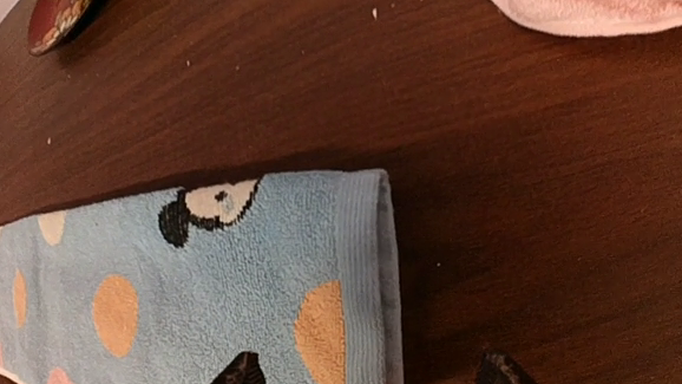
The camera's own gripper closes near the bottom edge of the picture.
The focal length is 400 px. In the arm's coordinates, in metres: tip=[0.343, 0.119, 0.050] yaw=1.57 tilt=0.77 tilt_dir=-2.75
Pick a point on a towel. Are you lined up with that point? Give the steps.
Towel: pixel (120, 303)
Spot straight below the gripper: (408, 348)
Error right in the picture ≈ -0.148 m
Error up in the picture ≈ 0.005 m
Picture right, in the arm's axes = (cos(yaw), sin(yaw)) = (cos(1.57), sin(1.57)) = (0.001, 1.000)
Picture up, in the arm's axes = (-sin(yaw), cos(yaw)) = (-1.000, 0.001)
Move = error right * picture right + error up * picture up = -0.148 * (0.001, 1.000) + 0.005 * (-1.000, 0.001) = (-0.005, -0.148) m
Goal = tip + move = (0.343, 0.119) + (-0.005, -0.148) = (0.338, -0.029) m
Distance to move = sqrt((-0.005)^2 + (-0.148)^2) = 0.148 m
Lined up (within 0.02 m)? 0.148 >= 0.02, so no
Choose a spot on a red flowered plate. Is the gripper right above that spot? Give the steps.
Red flowered plate: pixel (56, 15)
Spot straight below the gripper: (408, 348)
Error right in the picture ≈ -0.316 m
Error up in the picture ≈ 0.239 m
Picture right, in the arm's axes = (cos(yaw), sin(yaw)) = (cos(1.57), sin(1.57)) = (0.001, 1.000)
Picture up, in the arm's axes = (-sin(yaw), cos(yaw)) = (-1.000, 0.001)
Move = error right * picture right + error up * picture up = -0.316 * (0.001, 1.000) + 0.239 * (-1.000, 0.001) = (-0.239, -0.316) m
Goal = tip + move = (0.343, 0.119) + (-0.239, -0.316) = (0.104, -0.197) m
Distance to move = sqrt((-0.239)^2 + (-0.316)^2) = 0.396 m
Lined up (within 0.02 m)? 0.396 >= 0.02, so no
